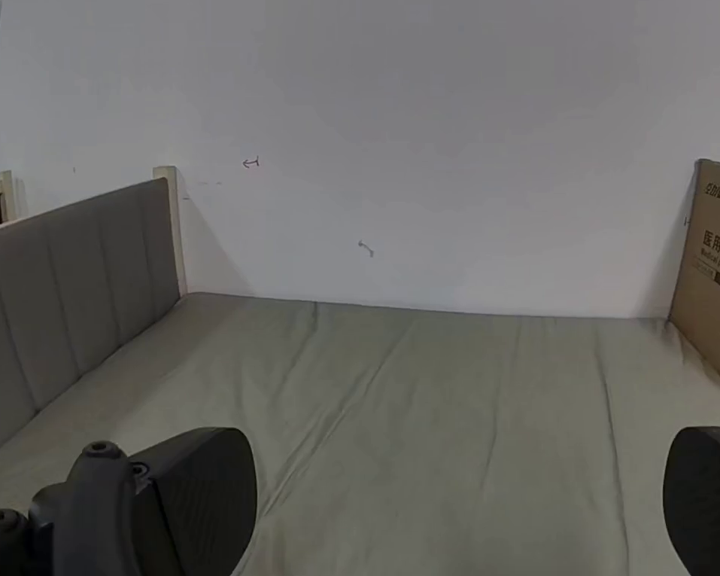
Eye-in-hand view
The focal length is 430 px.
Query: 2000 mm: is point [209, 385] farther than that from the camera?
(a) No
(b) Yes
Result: a
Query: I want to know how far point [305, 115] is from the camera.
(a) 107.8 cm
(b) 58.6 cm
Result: a
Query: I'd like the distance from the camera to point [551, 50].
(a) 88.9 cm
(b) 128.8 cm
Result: a
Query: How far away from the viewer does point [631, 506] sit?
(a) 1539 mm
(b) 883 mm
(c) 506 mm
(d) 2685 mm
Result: c
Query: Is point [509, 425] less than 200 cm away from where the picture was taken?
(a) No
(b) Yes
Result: b
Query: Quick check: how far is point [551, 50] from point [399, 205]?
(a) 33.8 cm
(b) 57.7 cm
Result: b
